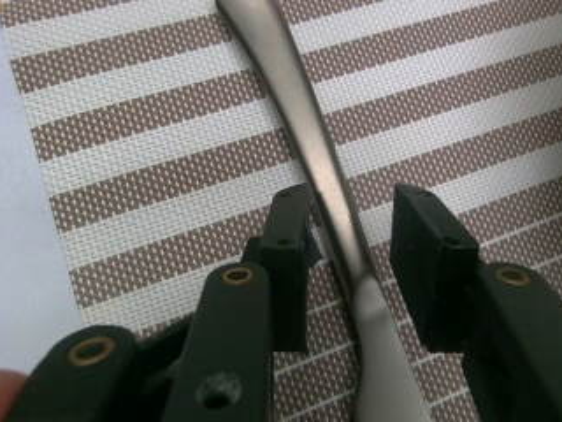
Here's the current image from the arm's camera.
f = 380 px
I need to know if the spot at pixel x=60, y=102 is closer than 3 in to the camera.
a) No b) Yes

a

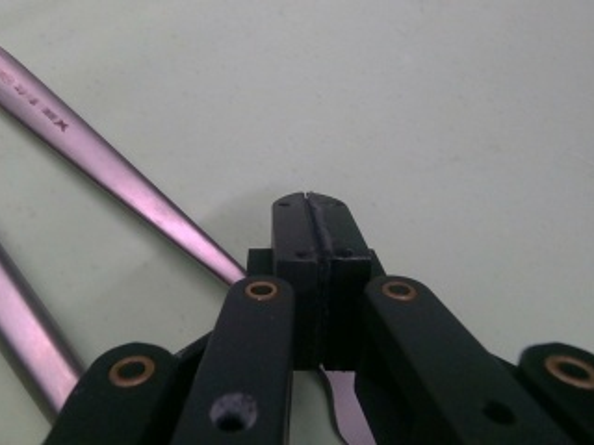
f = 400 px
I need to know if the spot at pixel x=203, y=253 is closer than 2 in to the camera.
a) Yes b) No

b

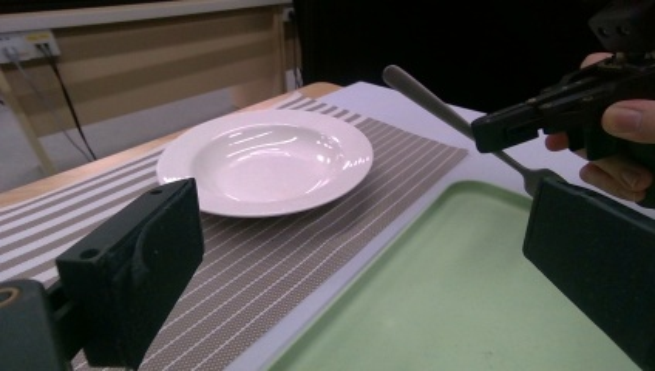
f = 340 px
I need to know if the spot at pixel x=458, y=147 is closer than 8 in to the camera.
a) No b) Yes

a

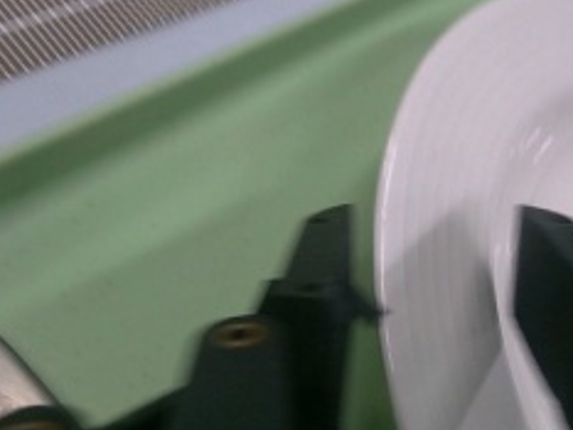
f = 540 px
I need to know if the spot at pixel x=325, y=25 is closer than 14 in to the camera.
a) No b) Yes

b

